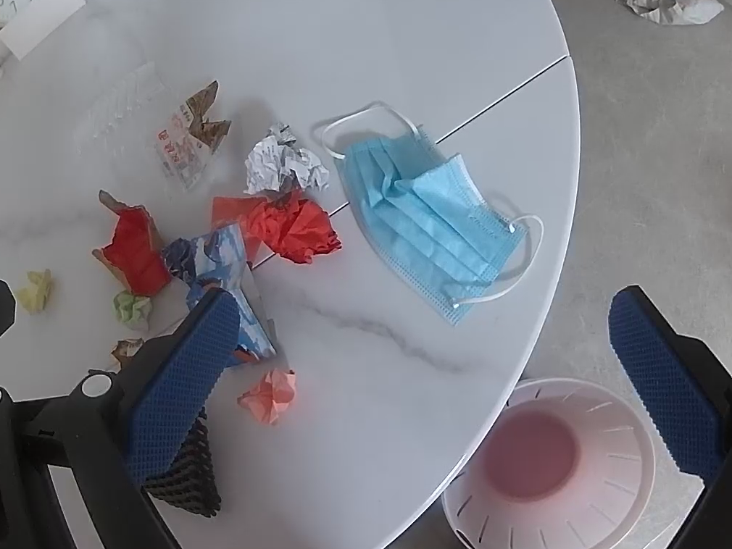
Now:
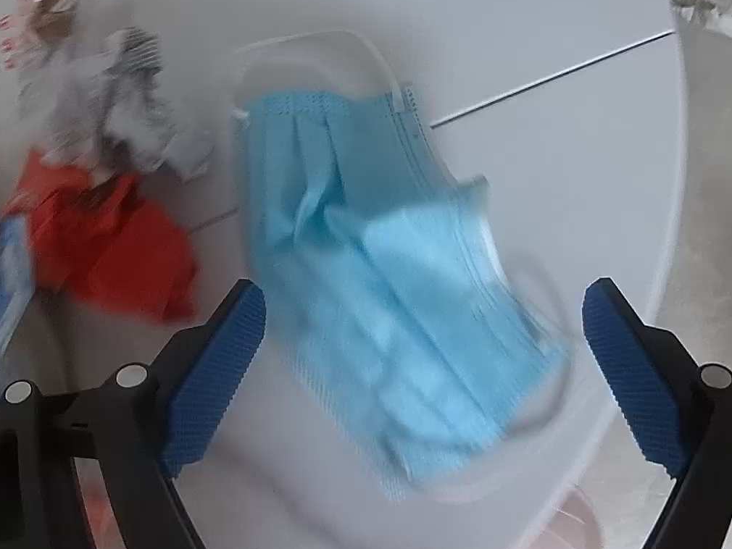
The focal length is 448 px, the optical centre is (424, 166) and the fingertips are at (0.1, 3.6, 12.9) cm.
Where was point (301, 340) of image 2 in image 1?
[393, 246]
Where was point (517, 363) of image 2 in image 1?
[500, 241]
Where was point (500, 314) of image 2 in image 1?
[486, 219]
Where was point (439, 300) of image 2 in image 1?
[453, 211]
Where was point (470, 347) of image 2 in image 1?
[473, 233]
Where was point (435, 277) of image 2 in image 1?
[449, 203]
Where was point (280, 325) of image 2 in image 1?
[382, 242]
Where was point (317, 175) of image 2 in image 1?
[387, 170]
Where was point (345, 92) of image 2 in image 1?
[389, 136]
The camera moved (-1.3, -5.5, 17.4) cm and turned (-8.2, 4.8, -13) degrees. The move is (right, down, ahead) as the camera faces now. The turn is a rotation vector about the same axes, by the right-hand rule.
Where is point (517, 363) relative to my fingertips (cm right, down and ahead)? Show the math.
In image 1: (500, 241)
Lens distortion: too large to triangulate
Depth ≈ 14.2 cm
Right of the camera ≈ 3.2 cm
Down from the camera ≈ 6.8 cm
Offset = (right, down, depth) − fingertips = (3.2, 6.8, 14.2) − (0.1, 3.6, 12.9) = (3.1, 3.2, 1.3) cm
Would closing now pinch that exact spot? no
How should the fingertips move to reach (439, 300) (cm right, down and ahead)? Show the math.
In image 1: (453, 211)
Lens distortion: small
With the camera's turn undone = (453, 211) rotated by (8.2, -4.8, 13) degrees = (412, 148)
Shift in y = 148 − 300 = -152 px
Pixels from centre = 148 − 166 = -18 px
Depth = (focal length × move down − pixels from centre × move ahead) / shift = (448 × (-5.5) − (-18) × 17.4) / (-152) = (-2464 − (-313.2)) / (-152) = -2150.8 / (-152) = 14.2 cm
Right of the camera = (x − centre x) × depth / focal length = (439 − 424) × 14.2 / 448 = 0.5 cm
Down from the camera = (y − centre y) × depth / focal length = (300 − 166) × 14.2 / 448 = 4.2 cm
Offset = (right, down, depth) − fingertips = (0.5, 4.2, 14.2) − (0.1, 3.6, 12.9) = (0.4, 0.6, 1.3) cm
Would closing now pinch that exact spot? maybe
